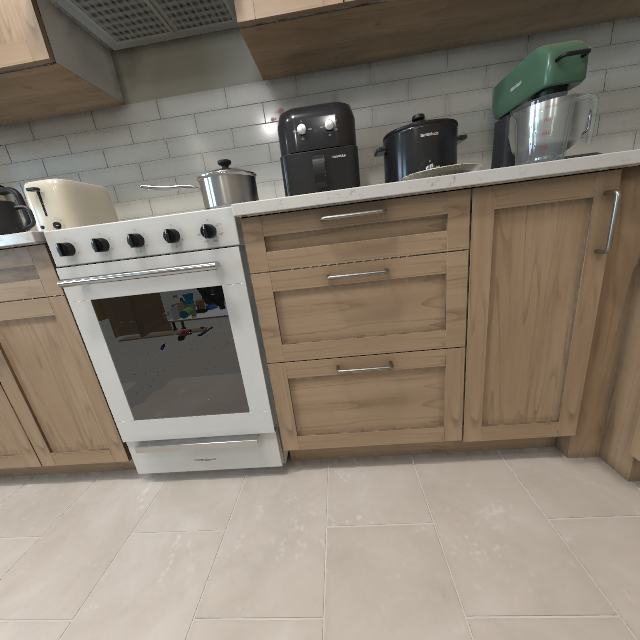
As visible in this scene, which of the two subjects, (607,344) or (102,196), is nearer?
(607,344)

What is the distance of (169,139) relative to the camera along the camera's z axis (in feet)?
4.07

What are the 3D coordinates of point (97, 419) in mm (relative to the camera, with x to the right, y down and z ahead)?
(-779, 348, 989)

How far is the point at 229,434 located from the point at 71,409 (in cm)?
56.4

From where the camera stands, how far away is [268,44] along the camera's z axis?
0.95 metres

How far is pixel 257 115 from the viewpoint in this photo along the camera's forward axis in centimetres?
119.7

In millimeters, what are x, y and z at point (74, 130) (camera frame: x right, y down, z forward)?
(-1086, -839, 1250)

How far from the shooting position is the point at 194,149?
124.8cm

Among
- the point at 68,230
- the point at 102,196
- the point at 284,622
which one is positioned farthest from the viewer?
the point at 102,196

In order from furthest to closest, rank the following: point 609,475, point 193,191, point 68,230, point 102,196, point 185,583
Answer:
1. point 193,191
2. point 102,196
3. point 609,475
4. point 68,230
5. point 185,583

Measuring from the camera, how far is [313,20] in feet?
2.84

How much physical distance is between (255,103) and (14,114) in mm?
1008

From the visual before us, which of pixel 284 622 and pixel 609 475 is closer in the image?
pixel 284 622

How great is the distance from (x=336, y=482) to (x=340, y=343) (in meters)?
0.50

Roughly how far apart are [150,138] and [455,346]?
1.50 meters

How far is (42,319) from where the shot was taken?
2.901 ft

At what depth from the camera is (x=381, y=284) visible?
2.615 feet

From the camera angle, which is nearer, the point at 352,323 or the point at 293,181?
the point at 352,323

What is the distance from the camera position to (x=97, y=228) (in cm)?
77.8

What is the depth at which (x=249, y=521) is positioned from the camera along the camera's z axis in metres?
0.87

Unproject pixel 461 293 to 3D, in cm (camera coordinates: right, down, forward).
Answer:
(39.3, -7.4, 78.4)

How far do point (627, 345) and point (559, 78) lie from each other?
2.585ft

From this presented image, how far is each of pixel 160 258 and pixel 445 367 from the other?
0.89m
